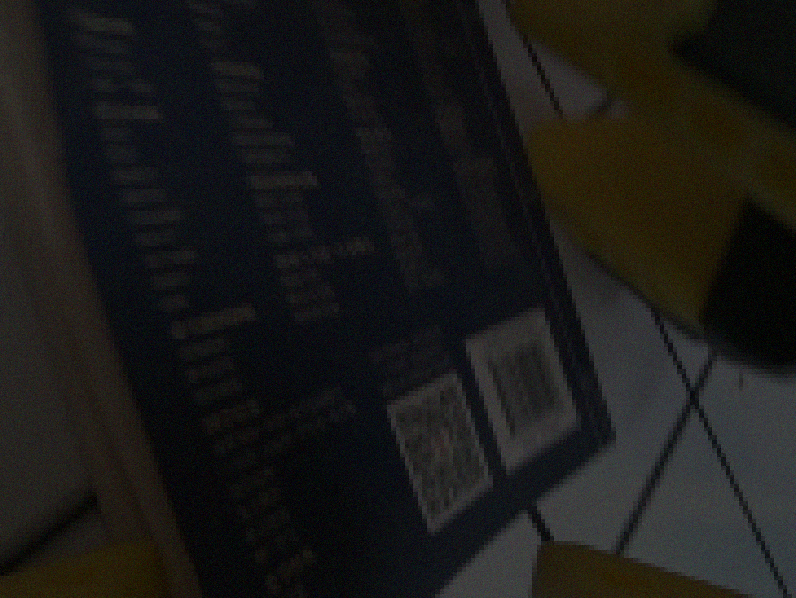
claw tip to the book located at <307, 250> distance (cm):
5.5
